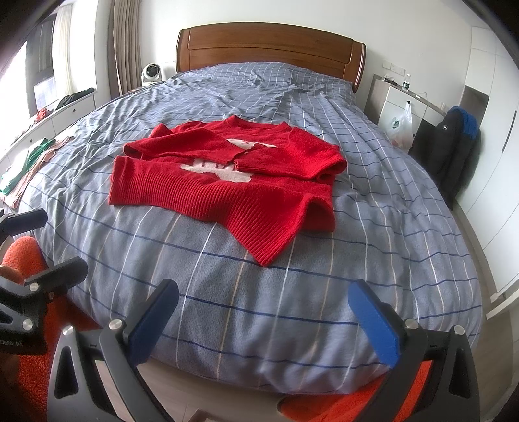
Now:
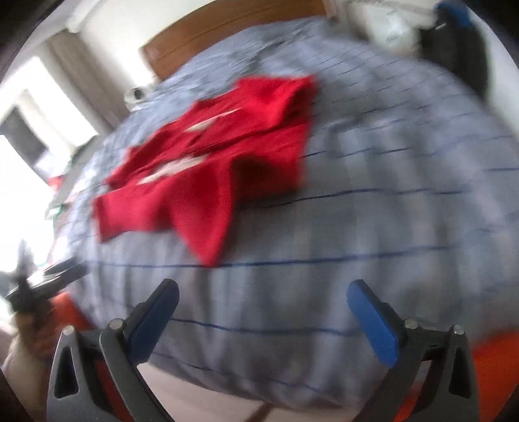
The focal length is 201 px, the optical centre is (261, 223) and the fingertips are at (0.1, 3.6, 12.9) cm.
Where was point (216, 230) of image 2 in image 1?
[278, 240]
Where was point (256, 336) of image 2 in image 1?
[294, 322]
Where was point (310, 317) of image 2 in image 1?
[331, 313]
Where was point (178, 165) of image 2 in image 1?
[225, 171]
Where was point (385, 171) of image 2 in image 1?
[379, 237]
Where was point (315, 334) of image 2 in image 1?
[332, 324]
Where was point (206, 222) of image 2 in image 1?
[264, 232]
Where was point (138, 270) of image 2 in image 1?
[173, 250]
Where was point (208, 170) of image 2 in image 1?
[276, 195]
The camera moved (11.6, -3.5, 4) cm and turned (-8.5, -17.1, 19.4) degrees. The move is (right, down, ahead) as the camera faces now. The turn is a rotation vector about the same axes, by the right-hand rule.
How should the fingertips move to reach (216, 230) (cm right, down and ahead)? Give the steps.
In image 1: (278, 240)
Lens distortion: small
With the camera's turn undone = (278, 240) rotated by (8.5, 17.1, -19.4) degrees = (341, 193)
Disparity in x = 341 − 216 = 125 px
Pixels from centre = 341 − 261 = 80 px
Depth = (focal length × move right − pixels from centre × move ahead) / disparity = (201 × 11.6 − 80 × 4) / 125 = (2331.6 − 320) / 125 = 2011.6 / 125 = 16.1 cm
Right of the camera = (x − centre x) × depth / focal length = (216 − 261) × 16.1 / 201 = -3.6 cm
Down from the camera = (y − centre y) × depth / focal length = (230 − 223) × 16.1 / 201 = 0.6 cm
Offset = (right, down, depth) − fingertips = (-3.6, 0.6, 16.1) − (0.1, 3.6, 12.9) = (-3.7, -3.0, 3.2) cm
Would closing now pinch that exact spot? no
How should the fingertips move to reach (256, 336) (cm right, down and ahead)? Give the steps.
In image 1: (294, 322)
Lens distortion: too large to triangulate
Depth ≈ 13.3 cm
Right of the camera ≈ -0.4 cm
Down from the camera ≈ 8.4 cm
Offset = (right, down, depth) − fingertips = (-0.4, 8.4, 13.3) − (0.1, 3.6, 12.9) = (-0.5, 4.8, 0.4) cm
Would closing now pinch that exact spot? no
